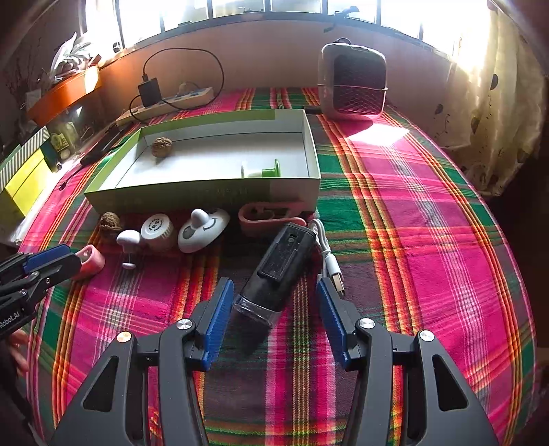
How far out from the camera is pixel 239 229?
165mm

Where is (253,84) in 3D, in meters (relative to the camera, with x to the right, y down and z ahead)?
(-0.050, -0.376, 0.451)

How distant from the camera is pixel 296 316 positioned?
12.1cm

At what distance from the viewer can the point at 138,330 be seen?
0.113m

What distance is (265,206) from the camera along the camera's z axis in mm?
157

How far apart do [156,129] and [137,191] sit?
15.5cm

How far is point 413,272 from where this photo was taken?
0.435ft

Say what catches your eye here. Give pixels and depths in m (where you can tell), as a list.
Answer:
- white USB cable (326, 254)
- small heater (351, 82): 0.240 m
- pink holder (271, 216): 0.154 m
- yellow box (24, 182)

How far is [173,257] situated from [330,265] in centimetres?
11.5

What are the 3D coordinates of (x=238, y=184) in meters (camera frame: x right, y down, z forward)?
(-0.025, -0.033, 0.150)

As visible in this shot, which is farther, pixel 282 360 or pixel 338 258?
pixel 338 258

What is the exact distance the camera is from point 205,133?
0.853 ft

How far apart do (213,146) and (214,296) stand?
20.9 cm

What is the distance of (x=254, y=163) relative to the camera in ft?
0.713

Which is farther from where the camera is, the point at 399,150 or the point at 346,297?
the point at 399,150

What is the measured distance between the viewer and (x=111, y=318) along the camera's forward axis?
0.116 meters

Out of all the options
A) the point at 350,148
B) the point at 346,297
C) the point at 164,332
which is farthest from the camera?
the point at 350,148

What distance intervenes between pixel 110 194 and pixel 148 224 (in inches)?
2.57
